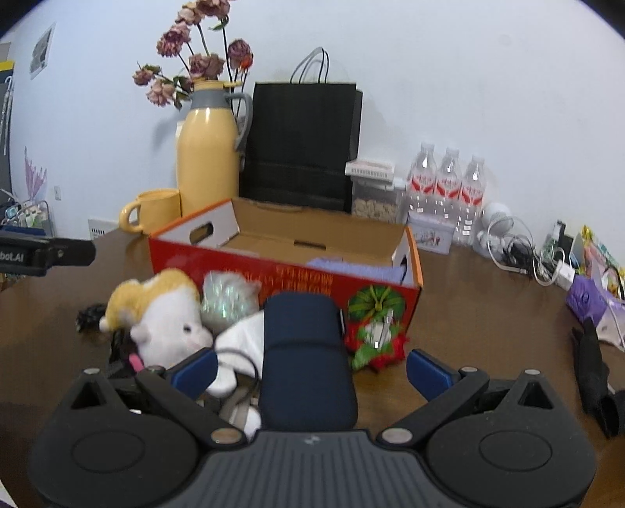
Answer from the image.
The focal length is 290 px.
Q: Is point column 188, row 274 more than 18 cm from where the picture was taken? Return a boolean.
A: true
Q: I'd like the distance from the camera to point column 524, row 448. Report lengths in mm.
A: About 41 mm.
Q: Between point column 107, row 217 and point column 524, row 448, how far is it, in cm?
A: Around 141.5 cm, point to point.
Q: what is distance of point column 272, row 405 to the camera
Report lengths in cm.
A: About 19.2 cm.
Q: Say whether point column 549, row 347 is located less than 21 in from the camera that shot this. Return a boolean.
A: true
